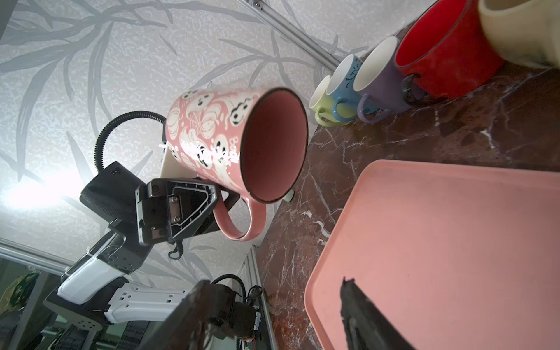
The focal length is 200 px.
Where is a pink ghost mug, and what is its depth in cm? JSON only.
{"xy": [236, 134], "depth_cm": 13.1}
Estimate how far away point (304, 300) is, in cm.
34.4
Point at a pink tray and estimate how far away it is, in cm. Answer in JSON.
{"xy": [444, 241], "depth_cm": 20.6}
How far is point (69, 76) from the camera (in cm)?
59.7
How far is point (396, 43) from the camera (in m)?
0.294
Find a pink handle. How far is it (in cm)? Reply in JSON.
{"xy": [257, 208], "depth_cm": 16.7}
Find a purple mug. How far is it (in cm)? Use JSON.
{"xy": [378, 82], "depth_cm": 30.7}
